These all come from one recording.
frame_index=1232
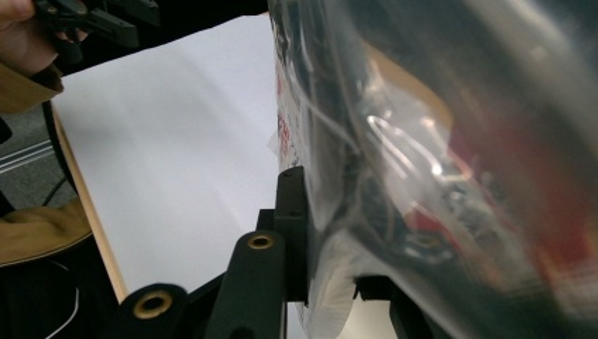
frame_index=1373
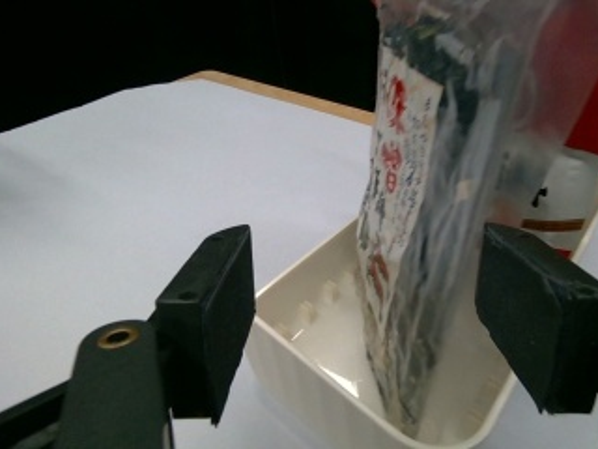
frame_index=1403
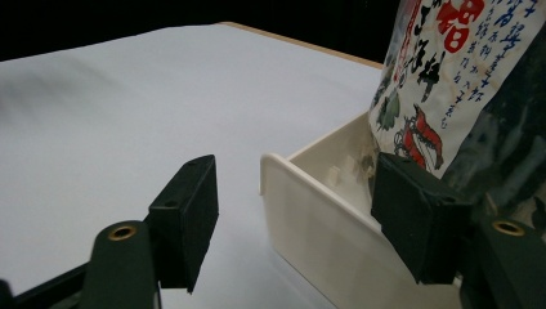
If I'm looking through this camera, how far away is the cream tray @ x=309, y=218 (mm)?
approx. 132mm
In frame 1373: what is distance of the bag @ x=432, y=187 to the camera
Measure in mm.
approx. 138mm
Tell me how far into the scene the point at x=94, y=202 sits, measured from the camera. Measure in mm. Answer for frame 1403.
approx. 226mm
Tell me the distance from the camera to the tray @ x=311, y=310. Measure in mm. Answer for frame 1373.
approx. 283mm
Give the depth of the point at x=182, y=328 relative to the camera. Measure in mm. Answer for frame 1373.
approx. 69mm
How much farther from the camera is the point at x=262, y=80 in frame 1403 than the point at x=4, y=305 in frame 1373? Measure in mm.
75mm
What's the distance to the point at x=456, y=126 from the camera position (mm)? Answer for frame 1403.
approx. 117mm
